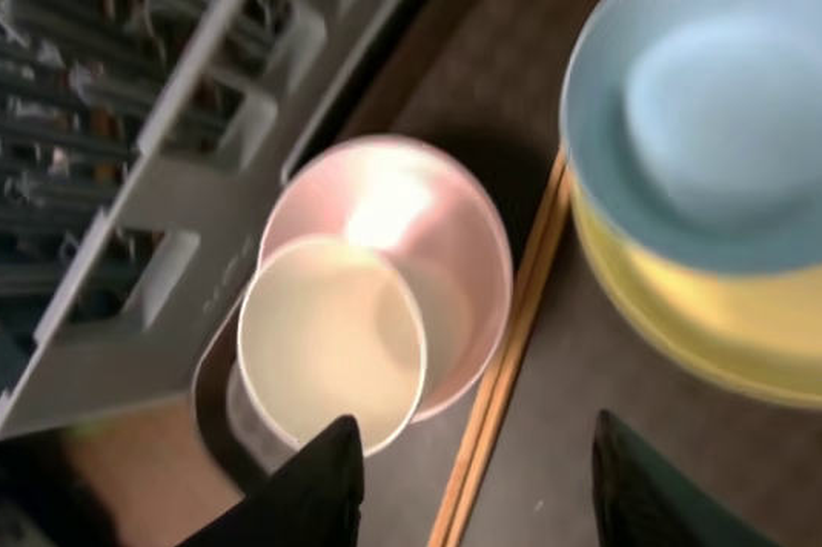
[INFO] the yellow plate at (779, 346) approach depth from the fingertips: 10.1 cm
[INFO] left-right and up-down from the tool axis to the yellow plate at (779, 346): 12.7 cm right / 4.0 cm down
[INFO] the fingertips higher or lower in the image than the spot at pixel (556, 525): higher
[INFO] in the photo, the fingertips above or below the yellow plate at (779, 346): below
